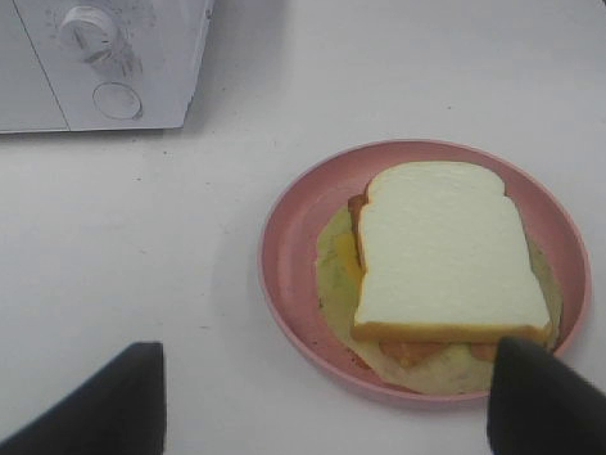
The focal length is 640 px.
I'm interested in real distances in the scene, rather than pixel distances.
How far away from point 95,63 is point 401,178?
0.790 ft

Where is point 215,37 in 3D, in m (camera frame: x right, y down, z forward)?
(-0.087, -0.188, 0.642)

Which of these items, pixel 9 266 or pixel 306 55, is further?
pixel 306 55

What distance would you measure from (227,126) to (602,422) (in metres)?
0.490

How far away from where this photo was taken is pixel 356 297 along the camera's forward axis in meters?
0.387

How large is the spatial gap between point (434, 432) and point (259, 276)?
0.460 feet

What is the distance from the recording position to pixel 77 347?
418 millimetres

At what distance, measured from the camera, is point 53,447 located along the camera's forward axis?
8.2 cm

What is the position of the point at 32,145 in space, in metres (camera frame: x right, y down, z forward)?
(-0.226, -0.068, 0.550)

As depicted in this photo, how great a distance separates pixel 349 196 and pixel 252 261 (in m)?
0.087

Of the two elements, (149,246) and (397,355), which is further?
(149,246)

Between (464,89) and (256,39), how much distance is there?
21.2cm

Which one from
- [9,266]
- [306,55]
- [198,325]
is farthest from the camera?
[306,55]

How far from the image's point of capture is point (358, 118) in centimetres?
54.7

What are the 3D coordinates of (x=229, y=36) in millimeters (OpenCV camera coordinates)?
(-73, -190, 642)

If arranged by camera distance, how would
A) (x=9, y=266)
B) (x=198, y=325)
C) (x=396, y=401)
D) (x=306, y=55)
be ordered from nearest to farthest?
1. (x=396, y=401)
2. (x=198, y=325)
3. (x=9, y=266)
4. (x=306, y=55)

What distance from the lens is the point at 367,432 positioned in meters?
0.367

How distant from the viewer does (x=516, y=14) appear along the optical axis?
2.098 feet

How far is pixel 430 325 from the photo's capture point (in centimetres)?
35.7

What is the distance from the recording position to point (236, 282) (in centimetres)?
44.3

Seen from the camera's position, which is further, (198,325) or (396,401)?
(198,325)

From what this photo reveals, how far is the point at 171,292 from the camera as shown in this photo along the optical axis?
1.449 feet

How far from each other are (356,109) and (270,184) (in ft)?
0.372
